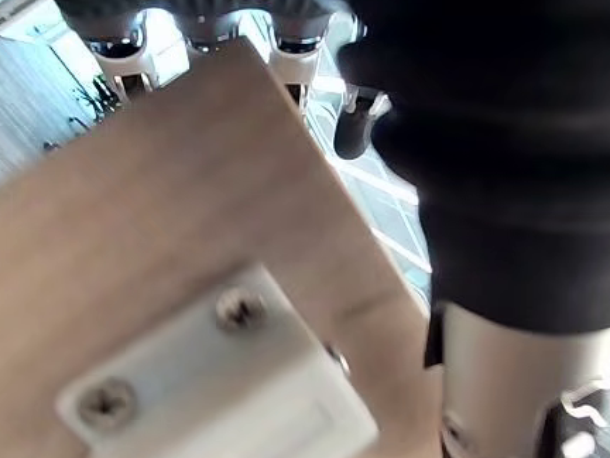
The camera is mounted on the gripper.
range to the white latch plate seen at (220, 421) (inches) = 2.5
distance between point (500, 421) and the white latch plate seen at (220, 421) (inches) = 1.8
d(point (548, 393), point (191, 263)) (inches) = 2.5
point (348, 242) camera distance (inches) = 3.4
deeper of point (181, 311) and point (548, 393) = point (181, 311)
point (191, 263) z-depth (inches) = 3.3
point (348, 242) / point (181, 311) distance (inches) = 1.5
